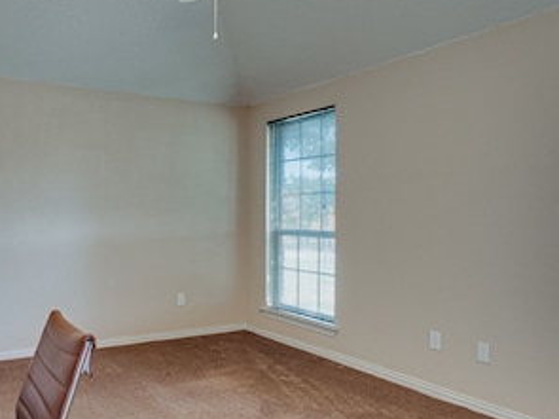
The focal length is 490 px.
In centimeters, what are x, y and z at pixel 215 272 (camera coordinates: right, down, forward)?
(-70, 65, 501)

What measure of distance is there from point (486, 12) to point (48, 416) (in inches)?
129

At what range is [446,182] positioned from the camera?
3.63 metres

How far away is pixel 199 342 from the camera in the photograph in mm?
4591

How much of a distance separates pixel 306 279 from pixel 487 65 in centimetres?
219

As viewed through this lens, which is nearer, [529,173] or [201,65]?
[529,173]

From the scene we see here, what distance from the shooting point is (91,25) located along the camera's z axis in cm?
367

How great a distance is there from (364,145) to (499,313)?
1514 millimetres

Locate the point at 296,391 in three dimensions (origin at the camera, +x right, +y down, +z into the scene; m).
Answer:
(0.08, 1.27, 3.46)

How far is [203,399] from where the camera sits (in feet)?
10.5

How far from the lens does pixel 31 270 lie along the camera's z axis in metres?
3.79

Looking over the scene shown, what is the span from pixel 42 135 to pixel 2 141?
337 mm

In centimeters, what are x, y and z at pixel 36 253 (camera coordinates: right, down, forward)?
(-207, 37, 383)

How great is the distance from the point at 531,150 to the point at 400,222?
0.92 m

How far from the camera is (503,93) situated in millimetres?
3383

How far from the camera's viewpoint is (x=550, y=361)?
312 cm

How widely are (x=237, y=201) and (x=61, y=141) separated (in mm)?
1927

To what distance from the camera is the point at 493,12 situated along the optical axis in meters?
3.32

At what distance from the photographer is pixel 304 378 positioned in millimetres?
3753

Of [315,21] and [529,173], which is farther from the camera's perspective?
[315,21]

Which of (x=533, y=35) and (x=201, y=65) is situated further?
(x=201, y=65)
